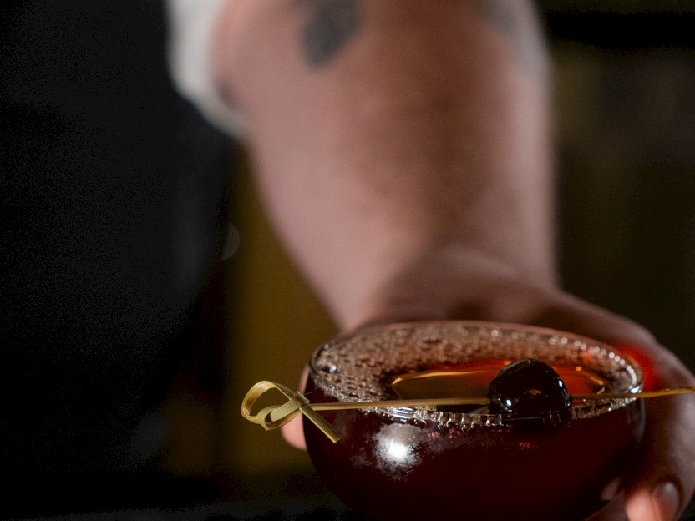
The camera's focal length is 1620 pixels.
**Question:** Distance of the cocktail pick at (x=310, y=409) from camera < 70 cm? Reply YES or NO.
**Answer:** YES

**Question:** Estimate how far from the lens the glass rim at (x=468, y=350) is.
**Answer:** approximately 47.7 cm

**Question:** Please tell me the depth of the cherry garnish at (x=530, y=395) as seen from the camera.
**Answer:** approximately 40.3 cm

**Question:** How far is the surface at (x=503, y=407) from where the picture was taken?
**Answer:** approximately 40.2 cm

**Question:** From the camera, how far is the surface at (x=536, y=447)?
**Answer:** approximately 40.8 cm

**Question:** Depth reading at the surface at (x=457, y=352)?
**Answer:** approximately 47.6 cm

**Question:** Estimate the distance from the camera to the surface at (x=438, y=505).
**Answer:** approximately 41.6 cm

